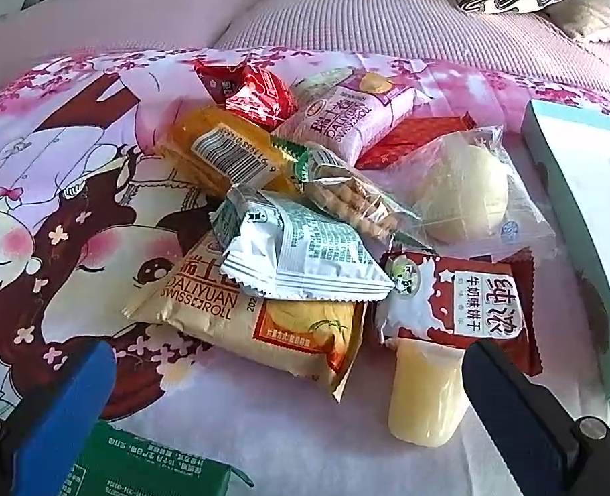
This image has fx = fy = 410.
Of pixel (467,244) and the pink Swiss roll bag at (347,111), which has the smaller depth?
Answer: pixel (467,244)
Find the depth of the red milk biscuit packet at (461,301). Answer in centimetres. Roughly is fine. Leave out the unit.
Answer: 17
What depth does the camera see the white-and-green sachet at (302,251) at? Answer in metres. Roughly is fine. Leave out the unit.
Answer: 0.15
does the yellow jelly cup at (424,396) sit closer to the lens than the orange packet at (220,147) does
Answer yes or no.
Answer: yes
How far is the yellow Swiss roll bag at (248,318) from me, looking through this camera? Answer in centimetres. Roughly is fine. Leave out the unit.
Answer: 16
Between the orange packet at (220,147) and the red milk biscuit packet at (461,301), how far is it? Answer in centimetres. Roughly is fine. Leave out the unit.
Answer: 14
